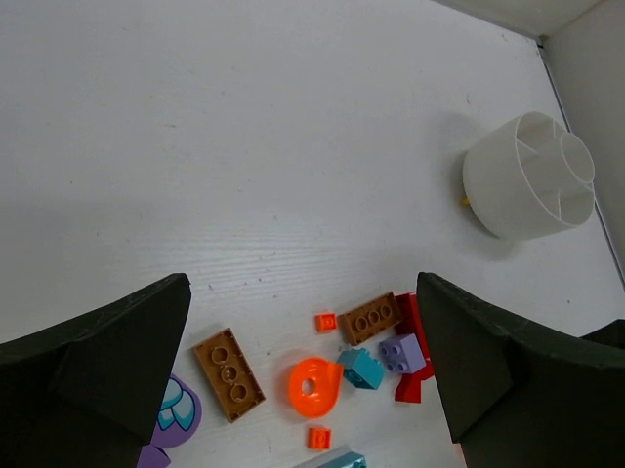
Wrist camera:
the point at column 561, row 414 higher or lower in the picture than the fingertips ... lower
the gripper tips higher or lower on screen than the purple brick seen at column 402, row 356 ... higher
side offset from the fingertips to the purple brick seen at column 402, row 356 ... right: 87mm
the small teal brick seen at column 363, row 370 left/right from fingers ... right: 47mm
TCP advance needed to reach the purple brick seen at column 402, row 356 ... 55mm
